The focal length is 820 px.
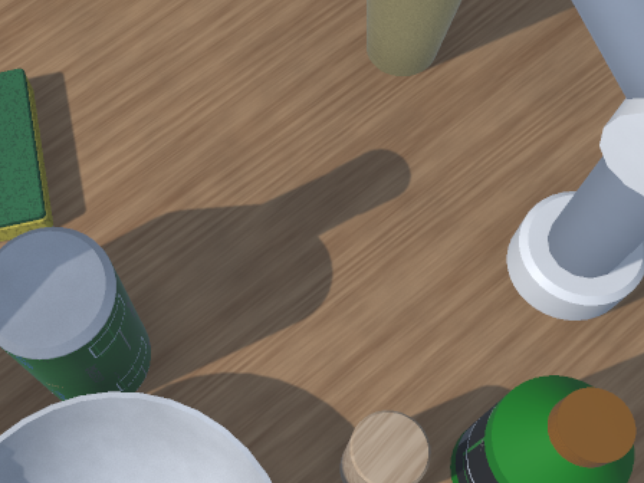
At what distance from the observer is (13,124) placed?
0.51m

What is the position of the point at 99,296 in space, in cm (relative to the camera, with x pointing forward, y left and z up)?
(36.8, 10.2, -2.5)

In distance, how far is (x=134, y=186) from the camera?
1.729 ft

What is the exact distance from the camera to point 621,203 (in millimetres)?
404

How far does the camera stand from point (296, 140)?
54.6 cm

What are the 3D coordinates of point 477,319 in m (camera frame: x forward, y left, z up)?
(0.502, -0.091, -0.047)

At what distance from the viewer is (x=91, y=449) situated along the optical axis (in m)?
0.43

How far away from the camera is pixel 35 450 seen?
0.42 metres

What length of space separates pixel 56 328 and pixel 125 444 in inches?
4.13

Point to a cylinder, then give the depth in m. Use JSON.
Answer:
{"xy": [384, 457], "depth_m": 0.396}

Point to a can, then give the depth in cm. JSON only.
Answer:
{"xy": [63, 314], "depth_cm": 36.4}

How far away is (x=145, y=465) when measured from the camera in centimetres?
44.2

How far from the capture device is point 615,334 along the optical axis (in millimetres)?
503
